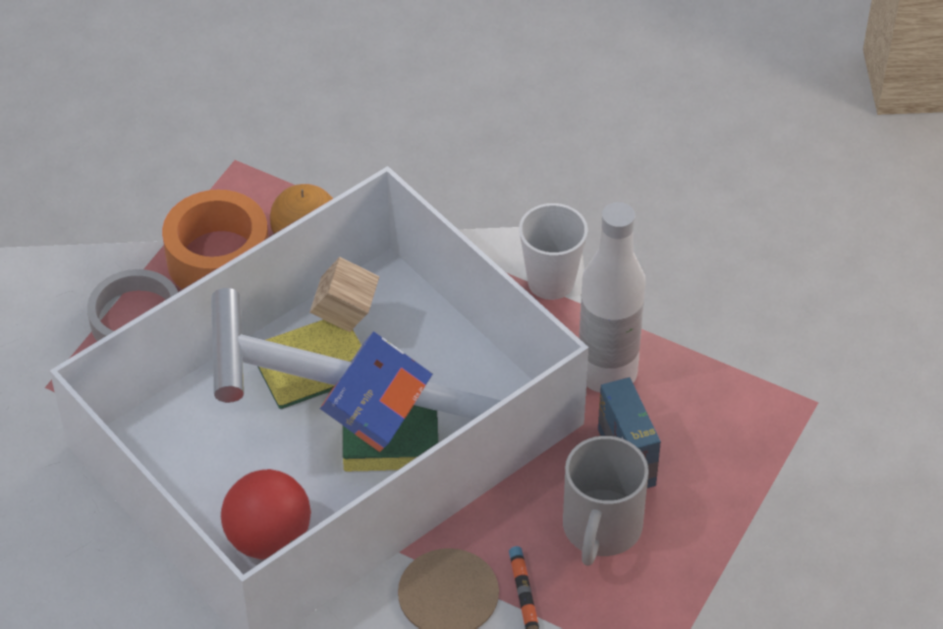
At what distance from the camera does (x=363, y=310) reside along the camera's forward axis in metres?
2.23

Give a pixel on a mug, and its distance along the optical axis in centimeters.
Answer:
(604,496), 218.6 centimeters

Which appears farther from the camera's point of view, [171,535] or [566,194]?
[566,194]

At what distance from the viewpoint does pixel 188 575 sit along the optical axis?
6.960 ft

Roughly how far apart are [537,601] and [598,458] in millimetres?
146

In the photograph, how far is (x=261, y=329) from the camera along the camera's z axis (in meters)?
2.32

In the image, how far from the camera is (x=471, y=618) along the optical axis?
2.10 meters

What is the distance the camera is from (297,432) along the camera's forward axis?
2.24 m

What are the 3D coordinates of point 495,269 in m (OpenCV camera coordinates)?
(0.023, -0.043, 2.213)

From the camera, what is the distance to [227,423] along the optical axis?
88.31 inches

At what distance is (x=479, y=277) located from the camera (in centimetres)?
225.0

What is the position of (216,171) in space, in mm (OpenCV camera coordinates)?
(-390, -219, 3536)

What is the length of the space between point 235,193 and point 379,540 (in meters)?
0.45

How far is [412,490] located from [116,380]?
32.2 cm

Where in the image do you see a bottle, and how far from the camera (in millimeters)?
(613, 301), 2160 millimeters

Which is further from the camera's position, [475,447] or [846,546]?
[846,546]

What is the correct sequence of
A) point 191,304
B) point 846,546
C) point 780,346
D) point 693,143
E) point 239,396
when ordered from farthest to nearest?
point 693,143 → point 780,346 → point 846,546 → point 191,304 → point 239,396

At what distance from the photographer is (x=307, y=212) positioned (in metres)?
2.34

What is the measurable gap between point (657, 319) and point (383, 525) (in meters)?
1.31
